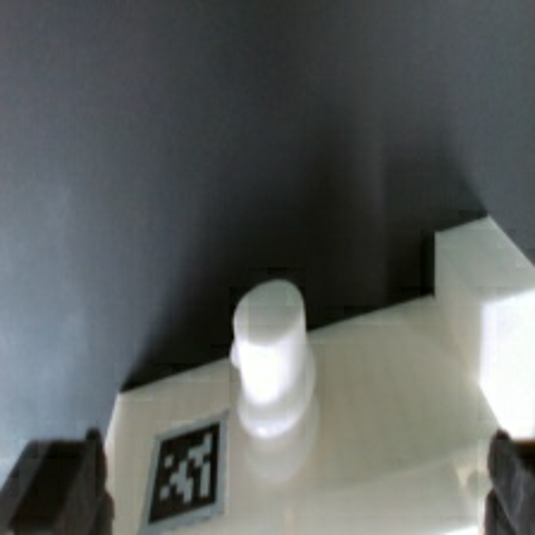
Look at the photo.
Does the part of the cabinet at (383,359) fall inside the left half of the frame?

no

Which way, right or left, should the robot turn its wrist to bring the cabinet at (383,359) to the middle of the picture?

right

